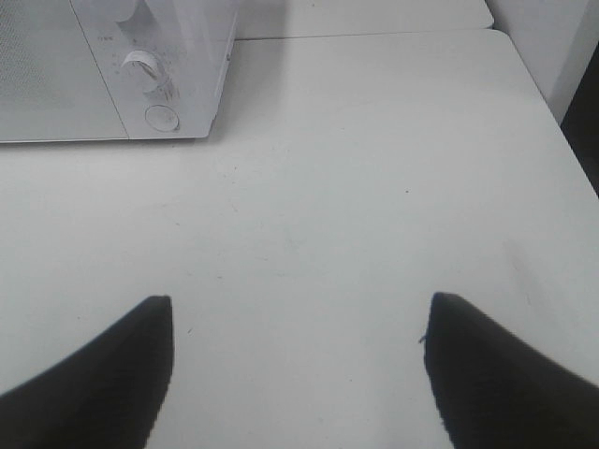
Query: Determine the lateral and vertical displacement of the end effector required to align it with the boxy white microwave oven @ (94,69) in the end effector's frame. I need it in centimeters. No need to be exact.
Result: left by 20 and up by 3
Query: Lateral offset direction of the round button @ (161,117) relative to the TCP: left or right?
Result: left
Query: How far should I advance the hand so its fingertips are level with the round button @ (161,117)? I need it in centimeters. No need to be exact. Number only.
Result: 42
